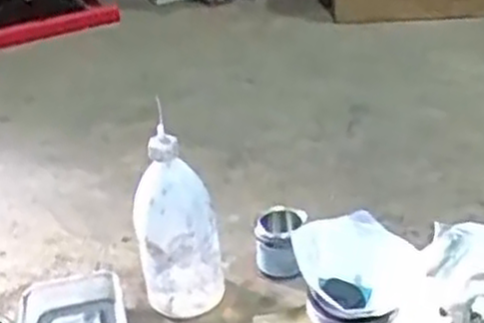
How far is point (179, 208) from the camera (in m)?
0.89
